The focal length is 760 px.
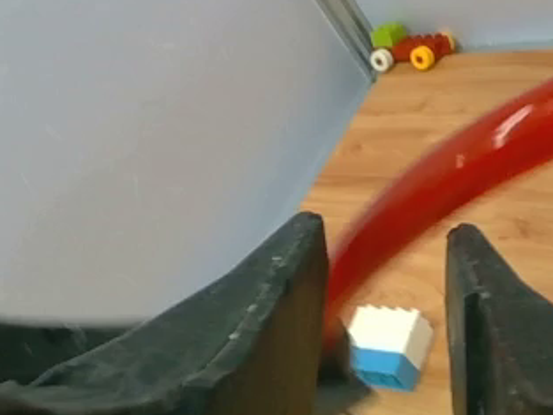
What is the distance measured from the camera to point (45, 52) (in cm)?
72.8

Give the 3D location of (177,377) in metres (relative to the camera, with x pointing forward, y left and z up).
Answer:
(0.076, 0.009, -0.016)

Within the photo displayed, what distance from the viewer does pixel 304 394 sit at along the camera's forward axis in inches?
5.29

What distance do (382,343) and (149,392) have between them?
1.920 feet

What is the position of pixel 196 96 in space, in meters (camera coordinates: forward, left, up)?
(0.839, 0.082, 0.121)

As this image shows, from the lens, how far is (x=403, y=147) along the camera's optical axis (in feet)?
2.724

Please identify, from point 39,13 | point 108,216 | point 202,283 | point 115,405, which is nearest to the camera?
point 115,405

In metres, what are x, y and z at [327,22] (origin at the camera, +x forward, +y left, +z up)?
(0.957, -0.066, 0.237)

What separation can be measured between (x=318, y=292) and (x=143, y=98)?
2.234 ft

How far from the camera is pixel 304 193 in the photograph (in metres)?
0.948

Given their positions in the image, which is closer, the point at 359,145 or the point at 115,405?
the point at 115,405

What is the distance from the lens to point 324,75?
3.154ft

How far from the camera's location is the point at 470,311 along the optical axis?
97mm

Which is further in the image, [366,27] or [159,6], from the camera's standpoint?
[366,27]

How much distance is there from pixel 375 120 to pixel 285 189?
13.9cm

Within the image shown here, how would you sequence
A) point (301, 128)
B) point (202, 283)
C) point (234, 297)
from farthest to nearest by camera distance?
point (301, 128) > point (202, 283) > point (234, 297)

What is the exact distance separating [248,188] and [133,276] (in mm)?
167

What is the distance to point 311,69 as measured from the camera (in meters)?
0.949

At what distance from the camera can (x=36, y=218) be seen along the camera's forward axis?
0.740 m

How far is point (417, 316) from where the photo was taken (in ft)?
2.075

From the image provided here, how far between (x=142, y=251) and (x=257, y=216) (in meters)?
0.140

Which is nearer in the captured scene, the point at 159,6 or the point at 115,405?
the point at 115,405

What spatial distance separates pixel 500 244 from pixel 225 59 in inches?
14.97
